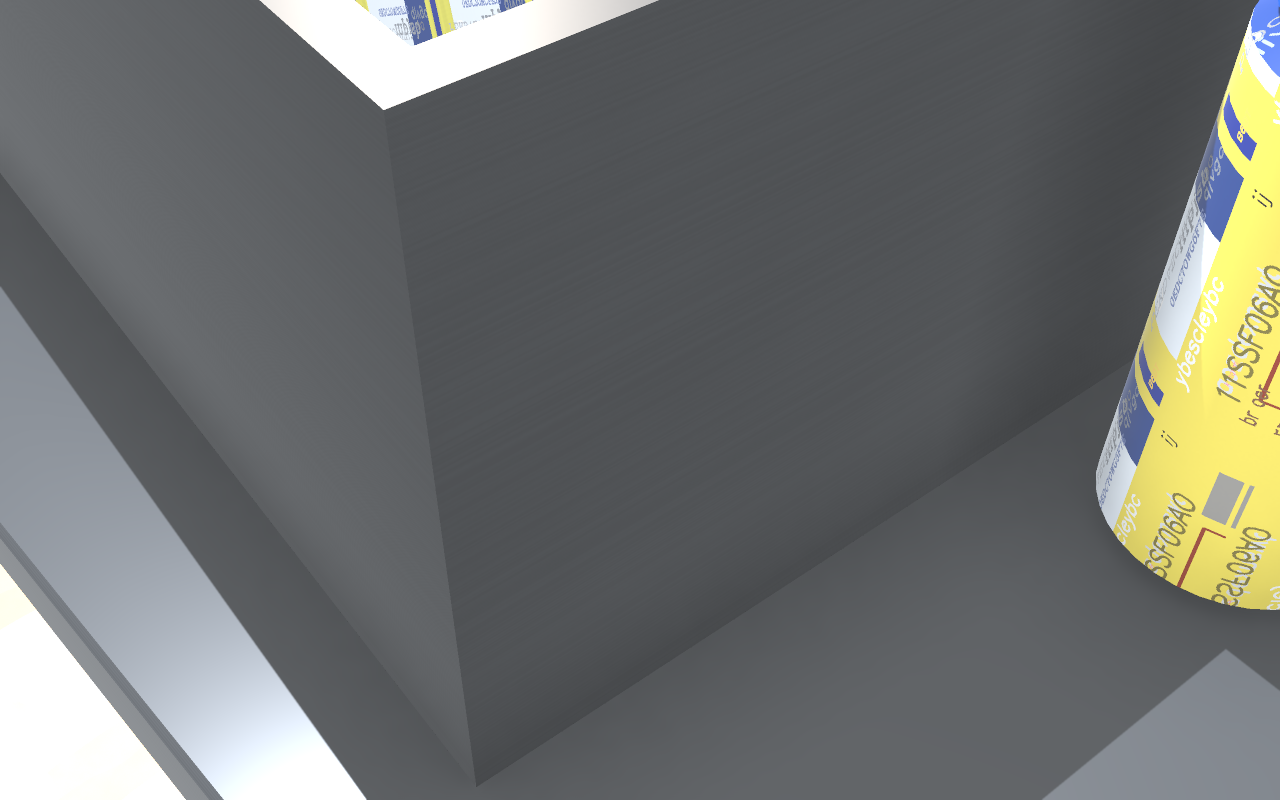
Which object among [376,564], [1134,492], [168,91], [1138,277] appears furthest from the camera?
[1138,277]

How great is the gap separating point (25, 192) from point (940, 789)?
312 mm

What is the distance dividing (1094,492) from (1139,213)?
7.1 centimetres

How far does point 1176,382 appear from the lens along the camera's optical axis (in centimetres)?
31.5

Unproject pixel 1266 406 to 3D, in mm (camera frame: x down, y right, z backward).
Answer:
(1, 127, -299)

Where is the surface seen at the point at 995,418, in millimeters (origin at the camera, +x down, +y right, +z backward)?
(5, 89, -370)

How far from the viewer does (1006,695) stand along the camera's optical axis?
0.328m

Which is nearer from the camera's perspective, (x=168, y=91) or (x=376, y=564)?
(x=168, y=91)

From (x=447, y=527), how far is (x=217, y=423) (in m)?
0.132

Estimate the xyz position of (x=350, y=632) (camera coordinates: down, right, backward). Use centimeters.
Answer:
(5.4, -6.7, -33.9)

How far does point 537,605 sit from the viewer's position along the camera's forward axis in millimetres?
284

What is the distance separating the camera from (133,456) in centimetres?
37.7

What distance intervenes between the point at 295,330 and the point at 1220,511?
20.1cm

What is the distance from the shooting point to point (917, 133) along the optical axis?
27.2 cm

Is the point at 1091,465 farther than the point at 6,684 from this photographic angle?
No

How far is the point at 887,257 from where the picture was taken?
0.291 meters

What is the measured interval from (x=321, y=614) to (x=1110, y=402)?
21.2cm

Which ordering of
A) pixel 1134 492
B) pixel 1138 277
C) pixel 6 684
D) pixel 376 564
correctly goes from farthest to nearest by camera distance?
pixel 6 684
pixel 1138 277
pixel 1134 492
pixel 376 564

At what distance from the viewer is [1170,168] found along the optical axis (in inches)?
13.75

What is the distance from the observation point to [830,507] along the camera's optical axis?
340 millimetres

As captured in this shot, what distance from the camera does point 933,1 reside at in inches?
9.90

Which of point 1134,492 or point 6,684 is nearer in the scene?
point 1134,492

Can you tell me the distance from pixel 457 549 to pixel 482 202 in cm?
7.2
